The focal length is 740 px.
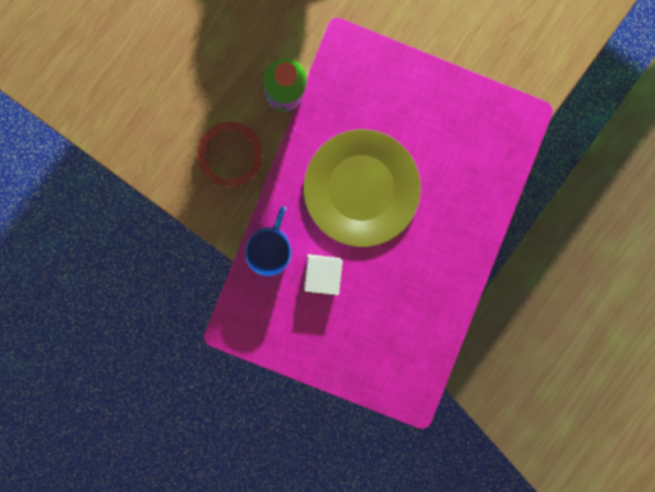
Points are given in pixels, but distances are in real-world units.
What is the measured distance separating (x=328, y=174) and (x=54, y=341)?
45.99 inches

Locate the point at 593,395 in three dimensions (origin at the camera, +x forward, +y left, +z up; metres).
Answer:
(1.253, -0.435, -0.243)

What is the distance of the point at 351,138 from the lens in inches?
44.98

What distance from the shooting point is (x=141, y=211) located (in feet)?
6.469

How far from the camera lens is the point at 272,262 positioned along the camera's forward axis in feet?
3.797

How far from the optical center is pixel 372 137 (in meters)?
1.144

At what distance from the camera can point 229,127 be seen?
1.121 meters

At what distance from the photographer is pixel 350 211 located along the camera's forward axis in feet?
3.808

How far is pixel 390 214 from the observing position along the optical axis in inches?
45.72

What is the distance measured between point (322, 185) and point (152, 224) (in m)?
0.949

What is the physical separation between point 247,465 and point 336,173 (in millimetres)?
1155

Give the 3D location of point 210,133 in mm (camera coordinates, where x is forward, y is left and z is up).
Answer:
(1120, 181, 173)

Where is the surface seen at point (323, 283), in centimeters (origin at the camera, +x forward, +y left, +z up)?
(111.8, 0.6, -5.5)

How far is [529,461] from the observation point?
1.298 metres

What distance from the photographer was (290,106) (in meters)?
1.084
